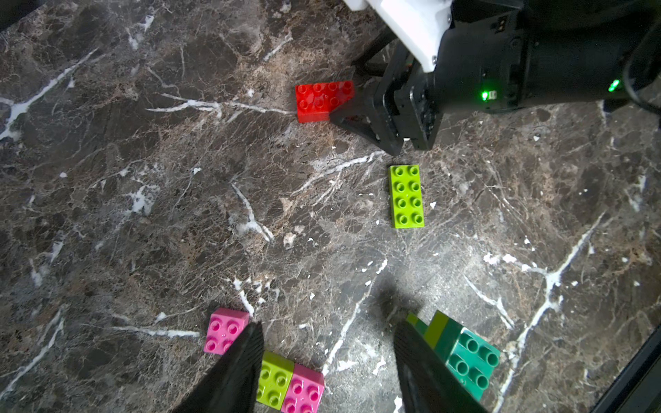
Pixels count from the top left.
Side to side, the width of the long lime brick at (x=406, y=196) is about 3.5 centimeters.
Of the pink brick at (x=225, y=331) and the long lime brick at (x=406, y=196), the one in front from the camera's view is the pink brick.
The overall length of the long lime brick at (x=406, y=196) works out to 6.4 centimeters.
